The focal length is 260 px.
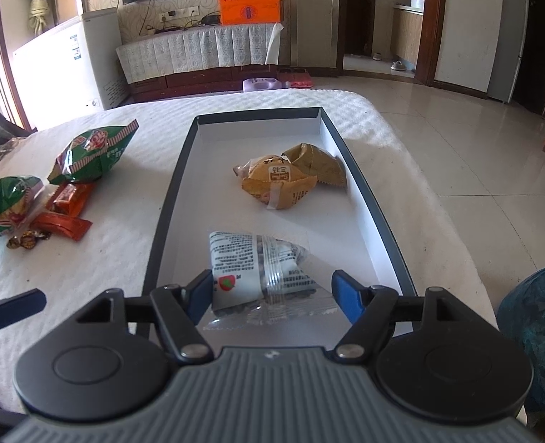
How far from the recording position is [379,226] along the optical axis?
0.633 feet

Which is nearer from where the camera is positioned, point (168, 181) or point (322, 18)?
point (168, 181)

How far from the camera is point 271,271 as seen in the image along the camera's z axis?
0.130 m

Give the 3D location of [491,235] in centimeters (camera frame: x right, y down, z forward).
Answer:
(87.2, 6.8, 78.6)

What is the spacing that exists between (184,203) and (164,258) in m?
0.082

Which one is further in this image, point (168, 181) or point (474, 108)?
point (474, 108)

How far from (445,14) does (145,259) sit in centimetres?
287.3

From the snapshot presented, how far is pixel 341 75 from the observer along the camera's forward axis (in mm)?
2054

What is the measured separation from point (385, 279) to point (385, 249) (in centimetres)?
2.3

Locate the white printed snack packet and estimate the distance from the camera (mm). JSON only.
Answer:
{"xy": [261, 272], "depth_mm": 131}

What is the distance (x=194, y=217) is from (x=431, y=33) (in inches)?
109.31

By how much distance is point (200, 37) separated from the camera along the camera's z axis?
143.9 centimetres

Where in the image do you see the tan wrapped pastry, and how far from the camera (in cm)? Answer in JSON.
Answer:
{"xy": [280, 187], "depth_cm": 22.4}

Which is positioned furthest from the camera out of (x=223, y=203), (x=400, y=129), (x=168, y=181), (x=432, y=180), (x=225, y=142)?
(x=400, y=129)

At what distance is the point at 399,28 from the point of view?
7.874ft

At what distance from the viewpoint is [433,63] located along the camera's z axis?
73.87 inches

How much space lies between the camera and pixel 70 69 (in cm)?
127.0

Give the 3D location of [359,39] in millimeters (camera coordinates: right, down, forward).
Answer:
(1168, -2412, 2771)

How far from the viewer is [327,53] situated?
188.9 centimetres

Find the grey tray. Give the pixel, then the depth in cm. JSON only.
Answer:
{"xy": [169, 205], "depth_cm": 22.0}
